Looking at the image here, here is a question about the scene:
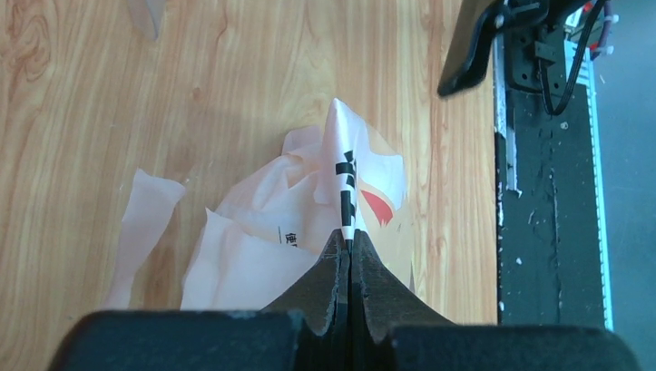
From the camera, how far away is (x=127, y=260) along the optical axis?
0.256m

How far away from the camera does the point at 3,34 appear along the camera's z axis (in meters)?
0.263

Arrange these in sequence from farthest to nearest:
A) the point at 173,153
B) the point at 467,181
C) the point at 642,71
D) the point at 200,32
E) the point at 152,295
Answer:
the point at 642,71 → the point at 467,181 → the point at 200,32 → the point at 173,153 → the point at 152,295

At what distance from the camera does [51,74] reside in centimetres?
26.6

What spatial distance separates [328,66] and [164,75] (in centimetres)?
12.4

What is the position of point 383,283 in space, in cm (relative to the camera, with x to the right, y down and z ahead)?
(1.4, 2.5, 9.8)

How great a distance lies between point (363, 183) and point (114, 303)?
18.6 cm

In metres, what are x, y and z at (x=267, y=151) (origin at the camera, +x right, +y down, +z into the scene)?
(-0.045, -0.025, 0.295)

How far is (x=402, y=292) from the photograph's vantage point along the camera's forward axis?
92 millimetres

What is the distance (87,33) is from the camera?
27.7cm

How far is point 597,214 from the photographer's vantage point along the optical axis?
0.370m

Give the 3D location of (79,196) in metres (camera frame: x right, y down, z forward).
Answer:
(-0.157, 0.007, 0.256)

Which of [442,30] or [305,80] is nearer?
[305,80]

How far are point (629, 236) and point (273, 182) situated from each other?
39.5 centimetres

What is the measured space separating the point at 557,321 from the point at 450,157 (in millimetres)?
176

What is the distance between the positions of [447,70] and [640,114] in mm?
394

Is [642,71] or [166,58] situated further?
[642,71]

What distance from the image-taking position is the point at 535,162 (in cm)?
36.4

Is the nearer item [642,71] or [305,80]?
[305,80]

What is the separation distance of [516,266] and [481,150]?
0.109 m

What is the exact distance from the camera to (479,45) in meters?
0.162

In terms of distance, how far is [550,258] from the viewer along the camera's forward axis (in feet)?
1.135

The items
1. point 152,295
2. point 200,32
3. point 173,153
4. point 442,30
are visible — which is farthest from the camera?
point 442,30
